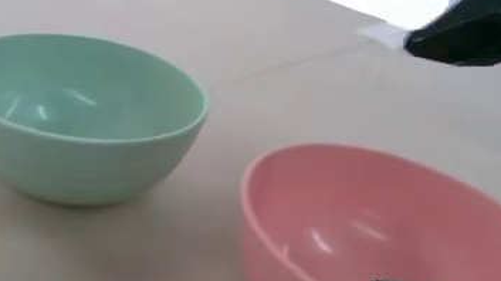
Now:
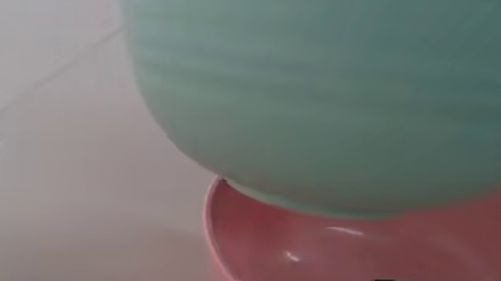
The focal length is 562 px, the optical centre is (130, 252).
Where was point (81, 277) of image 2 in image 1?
[200, 240]
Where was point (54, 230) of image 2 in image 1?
[190, 200]
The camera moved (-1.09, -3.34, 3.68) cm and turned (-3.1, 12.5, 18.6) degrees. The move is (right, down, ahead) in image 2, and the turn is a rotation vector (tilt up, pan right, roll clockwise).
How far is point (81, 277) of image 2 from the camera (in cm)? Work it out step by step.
Match in image 1: (200, 240)
Lens distortion: small
Corrected for the turn = (200, 240) rotated by (3.1, -12.5, -18.6) degrees = (67, 208)
Disparity in y = 208 - 277 = -69 px
Pixels from centre = 208 - 252 = -44 px
Depth = (focal length · move down - pixels from centre · move ahead) / disparity = (562 · (-3.34) - (-44) · 3.68) / (-69) = (-1877.08 - (-161.92)) / (-69) = -1715.16 / (-69) = 24.9 cm
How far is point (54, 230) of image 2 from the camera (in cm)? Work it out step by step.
Match in image 1: (190, 200)
Lens distortion: small
Corrected for the turn = (190, 200) rotated by (3.1, -12.5, -18.6) degrees = (44, 173)
Disparity in y = 173 - 230 = -57 px
Pixels from centre = 173 - 252 = -79 px
Depth = (focal length · move down - pixels from centre · move ahead) / disparity = (562 · (-3.34) - (-79) · 3.68) / (-57) = (-1877.08 - (-290.72)) / (-57) = -1586.36 / (-57) = 27.8 cm
